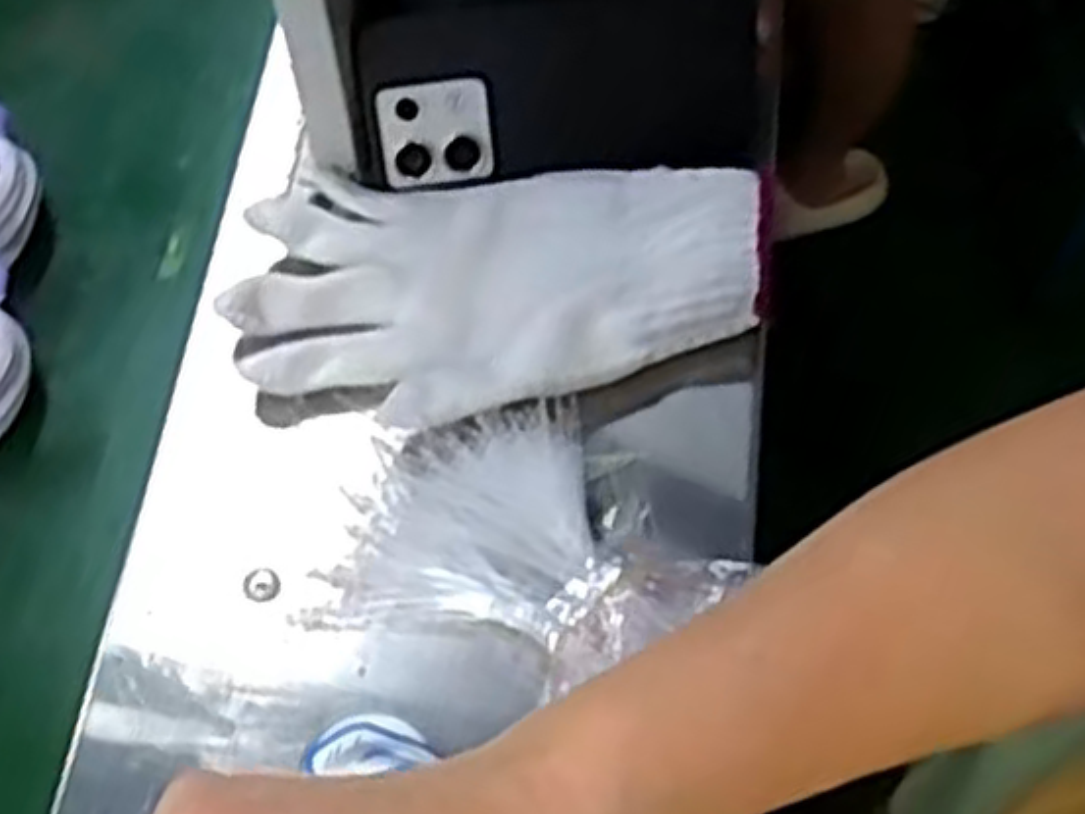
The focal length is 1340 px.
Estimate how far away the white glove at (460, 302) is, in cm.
54.4
